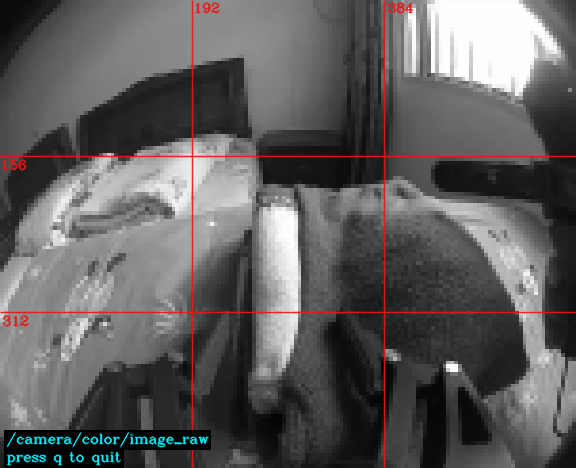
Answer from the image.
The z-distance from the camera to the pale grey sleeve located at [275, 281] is 0.126 m.
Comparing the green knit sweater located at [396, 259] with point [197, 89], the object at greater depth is point [197, 89].
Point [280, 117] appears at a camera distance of 1.408 m.
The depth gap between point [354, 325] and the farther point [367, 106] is 0.930 m.
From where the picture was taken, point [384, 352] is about 0.074 m away.
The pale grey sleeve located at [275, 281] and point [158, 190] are 0.615 m apart.
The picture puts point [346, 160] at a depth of 1.361 m.
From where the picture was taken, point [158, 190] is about 0.573 m away.
